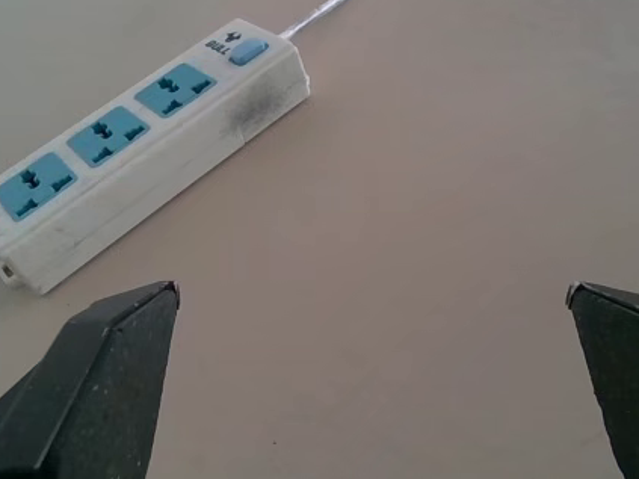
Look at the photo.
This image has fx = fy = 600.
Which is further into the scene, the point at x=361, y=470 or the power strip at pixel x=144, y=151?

the power strip at pixel x=144, y=151

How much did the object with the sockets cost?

Can't tell from the photo

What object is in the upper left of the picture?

A white power strip

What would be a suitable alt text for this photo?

A white power strip with blue sockets lies on a plain surface in front of two dark gripper fingers.

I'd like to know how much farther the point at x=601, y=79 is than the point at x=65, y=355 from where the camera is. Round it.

23 centimetres

